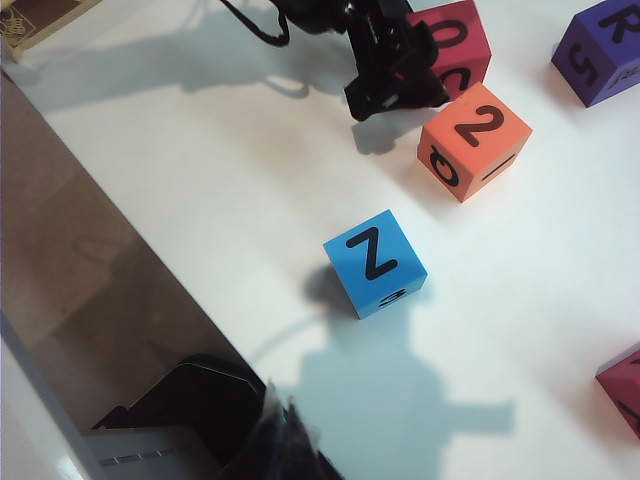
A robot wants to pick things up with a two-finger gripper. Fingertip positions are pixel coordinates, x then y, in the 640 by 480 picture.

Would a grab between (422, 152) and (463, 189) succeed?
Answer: No

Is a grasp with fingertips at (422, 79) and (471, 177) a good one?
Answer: No

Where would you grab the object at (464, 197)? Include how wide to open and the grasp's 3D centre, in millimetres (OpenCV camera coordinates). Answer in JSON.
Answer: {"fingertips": [[416, 120], [498, 200]], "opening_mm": 85, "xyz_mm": [94, -58, 331]}

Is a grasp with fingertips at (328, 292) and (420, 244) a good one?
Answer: Yes

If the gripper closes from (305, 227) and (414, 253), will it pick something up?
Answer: No

